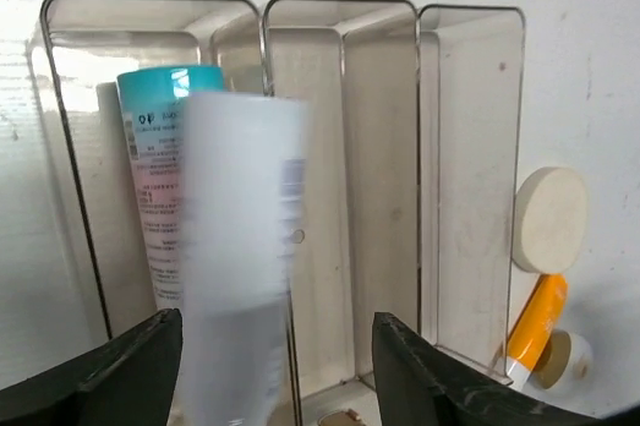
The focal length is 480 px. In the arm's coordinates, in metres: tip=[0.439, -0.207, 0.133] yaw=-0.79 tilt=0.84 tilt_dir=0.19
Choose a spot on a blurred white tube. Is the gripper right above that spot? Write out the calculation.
Blurred white tube: at (234, 277)
Going straight down, the gripper lands at: (221, 292)
Error right in the picture: about 0.005 m
Error up in the picture: about 0.006 m
Picture right, in the arm's axes = (cos(yaw), sin(yaw)) = (cos(-0.79), sin(-0.79)) = (0.704, -0.710)
Picture up, in the arm's axes = (-sin(yaw), cos(yaw)) = (0.710, 0.704)
Move = error right * picture right + error up * picture up = 0.005 * (0.704, -0.710) + 0.006 * (0.710, 0.704) = (0.008, 0.001) m
Goal = tip + move = (0.439, -0.207) + (0.008, 0.001) = (0.447, -0.206) m
Length of the move = sqrt(0.008^2 + 0.001^2) = 0.008 m
Lined up (within 0.02 m)? 0.008 < 0.02, so yes
